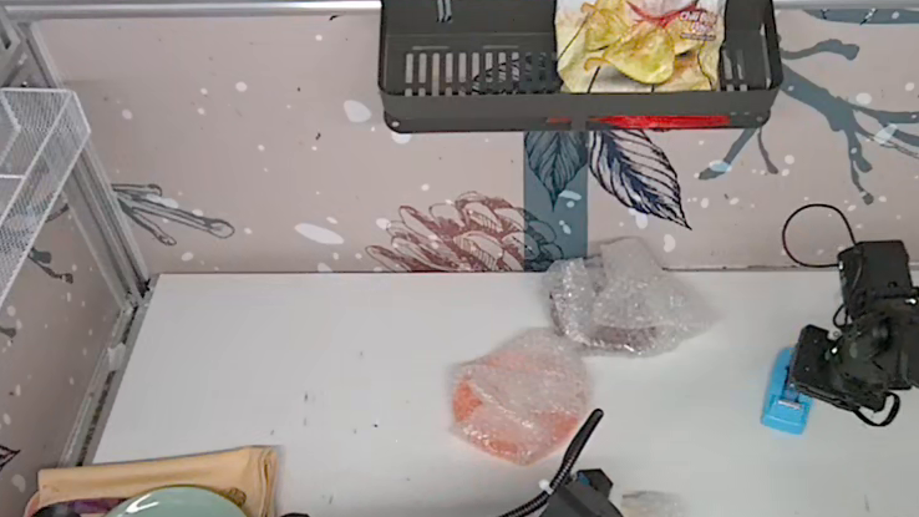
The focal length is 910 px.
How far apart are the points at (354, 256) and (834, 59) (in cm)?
65.7
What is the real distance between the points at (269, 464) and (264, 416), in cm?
9.1
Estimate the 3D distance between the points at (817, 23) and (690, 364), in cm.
41.5
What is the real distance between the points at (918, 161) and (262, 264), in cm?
88.2
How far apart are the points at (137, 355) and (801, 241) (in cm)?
82.1
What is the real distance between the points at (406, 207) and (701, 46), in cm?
46.5
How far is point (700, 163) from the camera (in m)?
1.147
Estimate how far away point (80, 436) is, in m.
1.132
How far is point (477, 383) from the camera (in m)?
1.040
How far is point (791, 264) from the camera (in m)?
0.917
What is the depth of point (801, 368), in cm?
93.4
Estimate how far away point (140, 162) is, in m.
1.124
